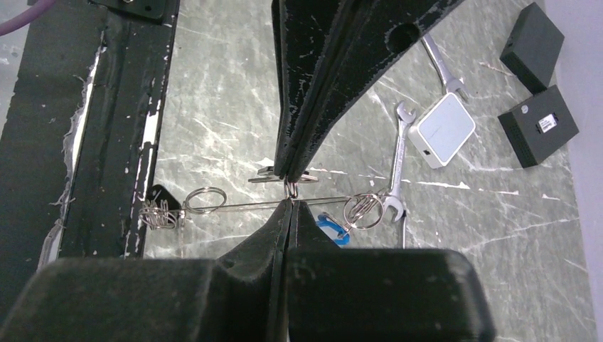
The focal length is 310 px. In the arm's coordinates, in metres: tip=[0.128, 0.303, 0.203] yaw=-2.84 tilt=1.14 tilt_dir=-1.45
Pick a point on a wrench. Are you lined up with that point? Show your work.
Wrench: pixel (453, 83)
Going straight down, the gripper lands at: (233, 227)
Gap right in the image: about 0.331 m
Gap up in the image: about 0.231 m
Image right, in the arm's axes = (cos(yaw), sin(yaw)) = (cos(-2.84), sin(-2.84)) = (-0.955, -0.297)
Image up, in the arm's axes = (-sin(yaw), cos(yaw)) = (0.297, -0.955)
Move = gap right * image right + gap up * image up = 0.331 * (-0.955, -0.297) + 0.231 * (0.297, -0.955) = (-0.247, -0.319) m
Goal = tip + move = (0.128, 0.303) + (-0.247, -0.319) = (-0.119, -0.016) m
Length of the move = sqrt((-0.247)^2 + (-0.319)^2) = 0.403 m
Lined up (within 0.02 m)? 0.403 >= 0.02, so no
